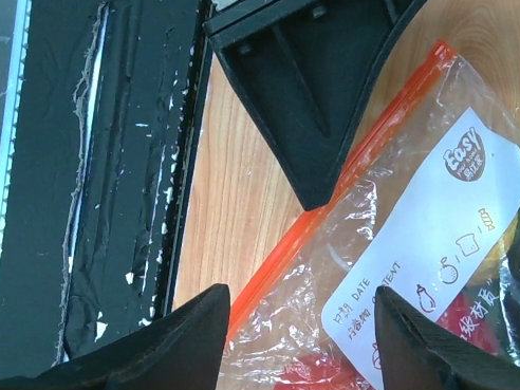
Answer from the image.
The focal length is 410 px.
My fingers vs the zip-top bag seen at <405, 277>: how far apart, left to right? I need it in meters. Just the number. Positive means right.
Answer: +0.05
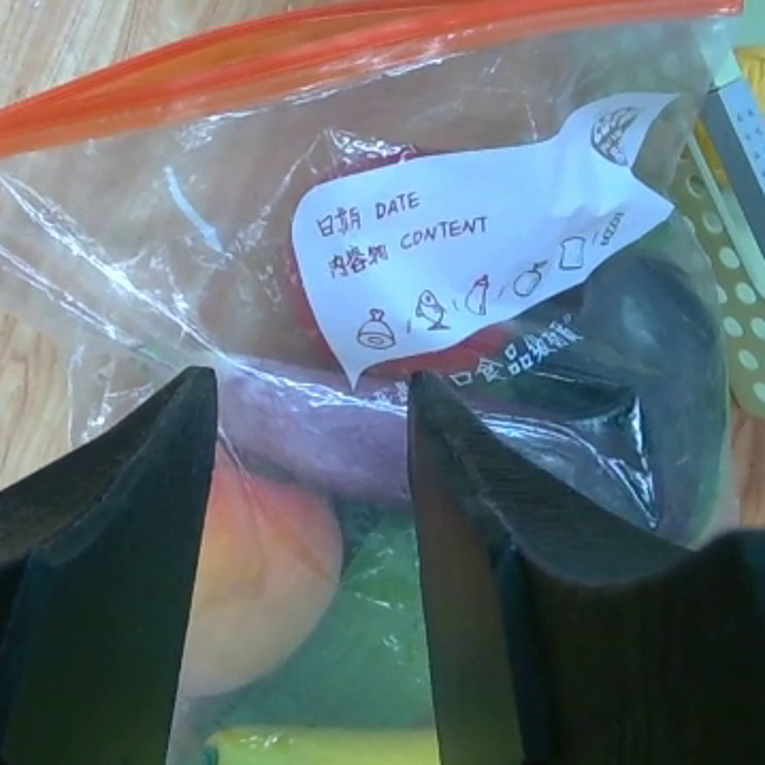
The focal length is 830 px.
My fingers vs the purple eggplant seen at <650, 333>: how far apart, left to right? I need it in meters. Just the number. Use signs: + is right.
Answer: +0.10
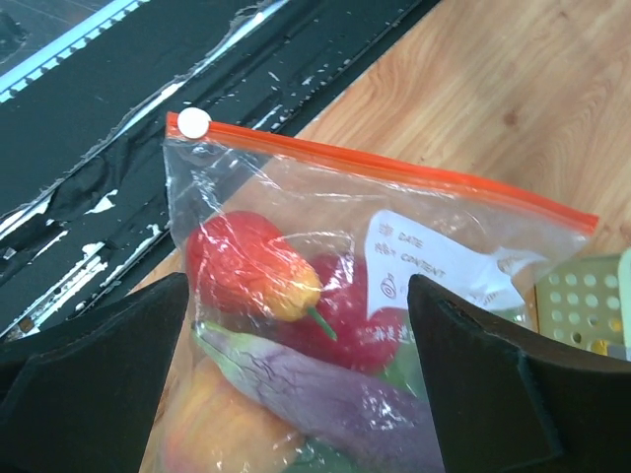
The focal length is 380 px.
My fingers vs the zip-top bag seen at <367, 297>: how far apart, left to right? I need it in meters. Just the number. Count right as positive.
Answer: +0.03
